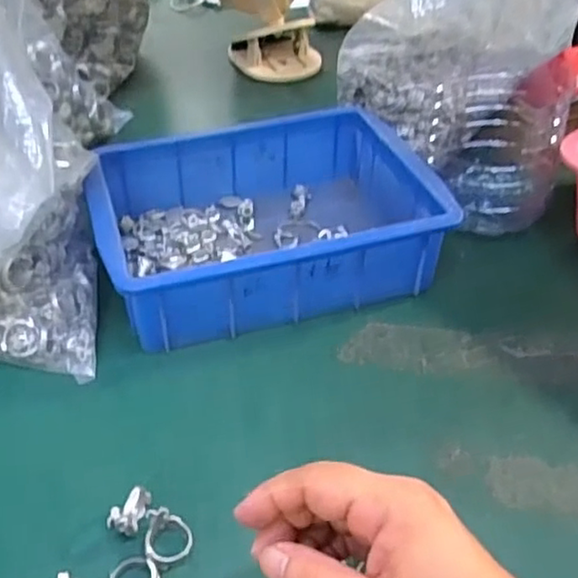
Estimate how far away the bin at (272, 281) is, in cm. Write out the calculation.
Edge pixels: (103, 265), (450, 191)
True size ≈ 27.4 cm
Size in pixels = √((450 - 103)² + (265 - 191)²) = 355 px
Focal length ≈ 670 px
Depth = focal length × true size / size in pixels = 670 × 27.4 / 355 = 51.7 cm
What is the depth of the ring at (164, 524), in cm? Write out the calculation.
Edge pixels: (167, 508), (167, 565)
True size ≈ 3.0 cm
Size in pixels = 565 - 508 = 57 px
Depth = focal length × true size / size in pixels = 670 × 3.0 / 57 = 35.3 cm
